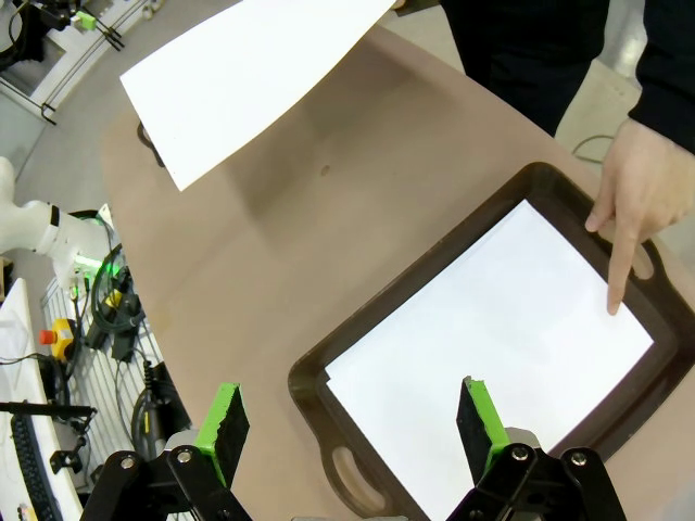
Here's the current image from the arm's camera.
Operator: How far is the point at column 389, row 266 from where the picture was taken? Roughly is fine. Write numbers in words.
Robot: Forty-five centimetres
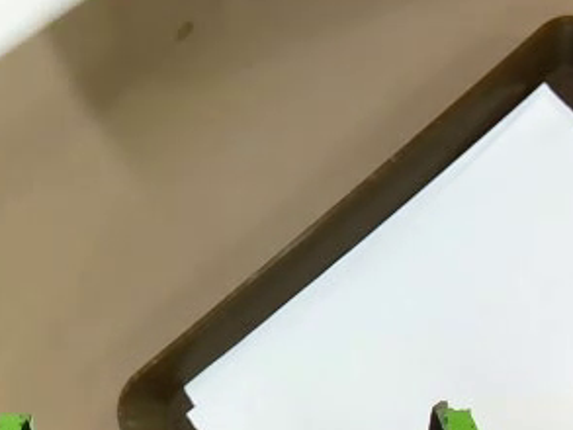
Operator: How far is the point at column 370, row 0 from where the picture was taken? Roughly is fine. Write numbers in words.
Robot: Forty-eight centimetres
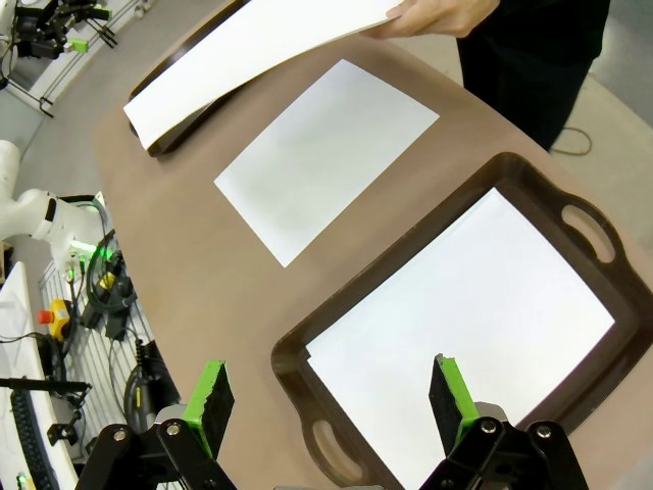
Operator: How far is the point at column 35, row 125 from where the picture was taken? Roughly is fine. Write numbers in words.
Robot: Three hundred one centimetres
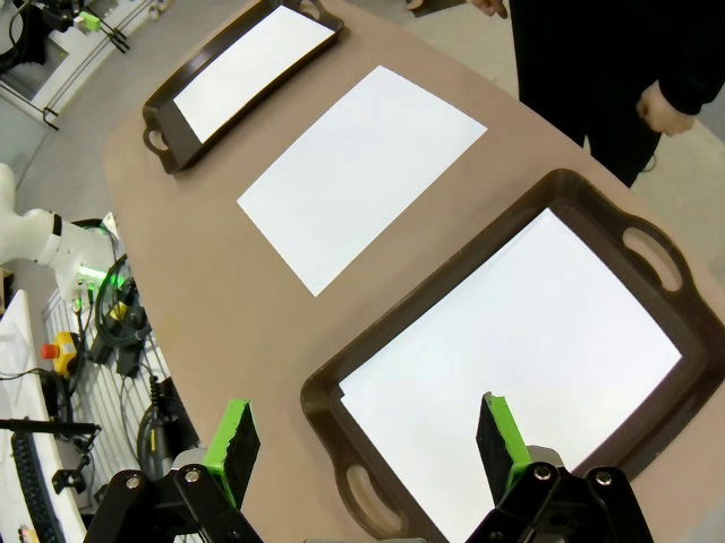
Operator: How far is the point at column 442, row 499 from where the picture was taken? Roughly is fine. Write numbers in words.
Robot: Thirty-seven centimetres
